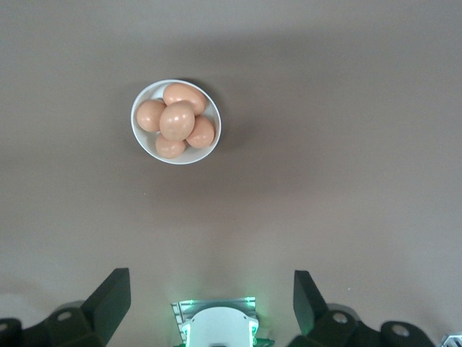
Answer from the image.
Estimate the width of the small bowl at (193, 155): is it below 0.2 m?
Yes
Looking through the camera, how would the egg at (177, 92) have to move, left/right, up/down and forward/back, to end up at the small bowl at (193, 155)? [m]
0.013 to the right, 0.075 down, 0.054 forward
